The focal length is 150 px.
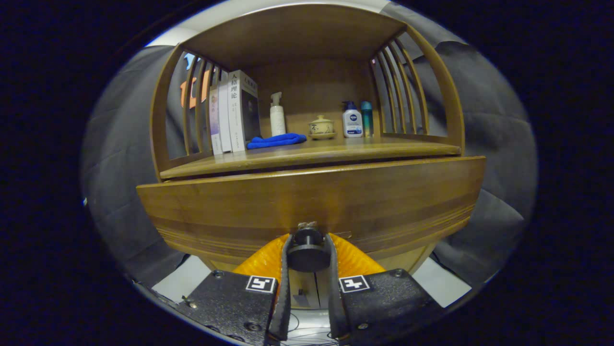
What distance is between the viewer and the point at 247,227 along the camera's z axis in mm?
152

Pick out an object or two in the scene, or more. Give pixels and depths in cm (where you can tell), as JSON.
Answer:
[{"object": "wooden drawer", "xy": [312, 202], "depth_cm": 14.4}, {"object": "blue cap", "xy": [349, 105], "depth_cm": 44.3}, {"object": "counter", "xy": [312, 154]}]

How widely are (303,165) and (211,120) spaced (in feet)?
1.16

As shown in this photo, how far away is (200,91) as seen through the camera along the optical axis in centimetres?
25.9

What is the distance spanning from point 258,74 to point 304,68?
17.1cm

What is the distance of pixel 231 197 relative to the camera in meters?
0.14

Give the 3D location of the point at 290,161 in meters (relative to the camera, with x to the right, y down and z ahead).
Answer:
(-0.021, -0.016, 0.156)

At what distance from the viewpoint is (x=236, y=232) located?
6.09 inches

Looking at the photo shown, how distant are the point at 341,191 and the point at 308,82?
0.49 m

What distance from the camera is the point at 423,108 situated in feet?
0.77

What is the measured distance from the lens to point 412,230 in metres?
0.16

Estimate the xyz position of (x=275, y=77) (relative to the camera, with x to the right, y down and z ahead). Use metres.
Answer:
(-0.128, -0.398, 0.433)

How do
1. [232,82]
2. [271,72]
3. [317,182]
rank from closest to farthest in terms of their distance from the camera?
[317,182]
[232,82]
[271,72]

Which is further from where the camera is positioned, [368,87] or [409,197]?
[368,87]

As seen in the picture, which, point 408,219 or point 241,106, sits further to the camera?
point 241,106

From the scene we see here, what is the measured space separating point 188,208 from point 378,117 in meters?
0.59

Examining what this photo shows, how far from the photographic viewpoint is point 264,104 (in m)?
0.47

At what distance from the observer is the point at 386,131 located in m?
0.46
